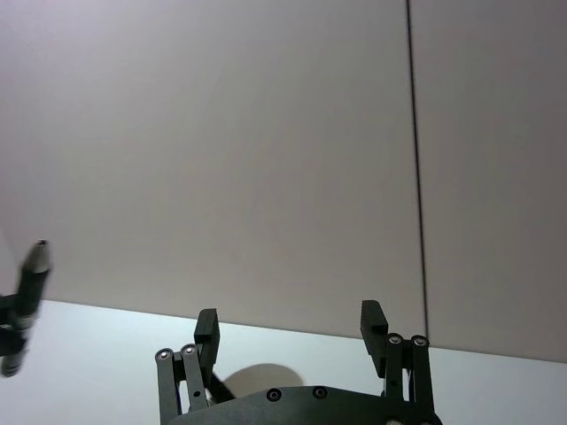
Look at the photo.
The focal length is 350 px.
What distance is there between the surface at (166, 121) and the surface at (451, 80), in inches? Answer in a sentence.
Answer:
Going straight from the surface at (166, 121) to the surface at (451, 80) covers 16.4 inches.
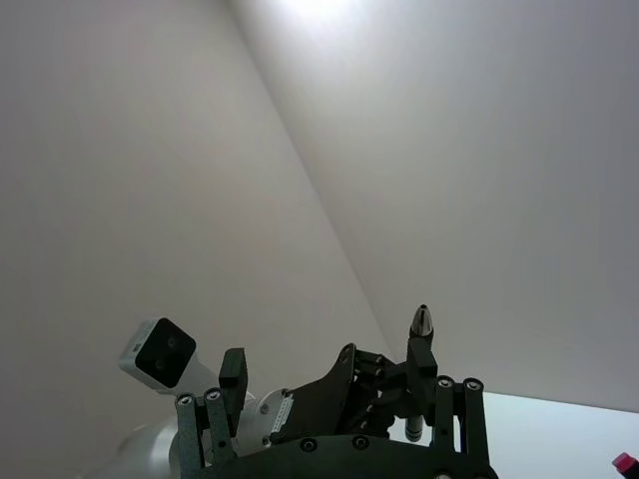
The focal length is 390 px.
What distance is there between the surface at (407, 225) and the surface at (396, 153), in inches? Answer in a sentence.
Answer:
Going straight from the surface at (407, 225) to the surface at (396, 153) covers 5.8 inches.
